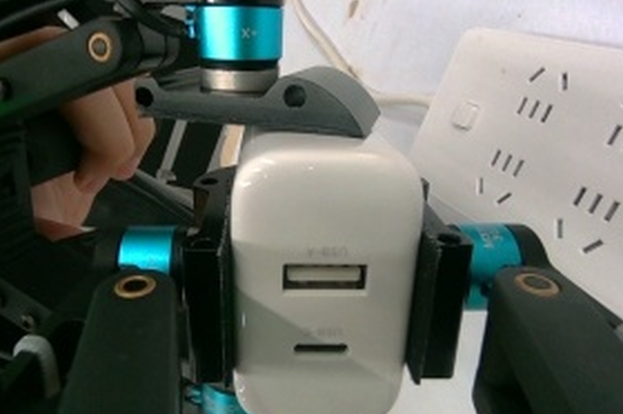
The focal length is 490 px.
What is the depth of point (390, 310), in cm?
9.9
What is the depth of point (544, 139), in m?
0.198
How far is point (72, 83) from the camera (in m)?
0.077
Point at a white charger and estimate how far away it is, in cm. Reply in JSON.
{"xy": [305, 228], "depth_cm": 9.4}
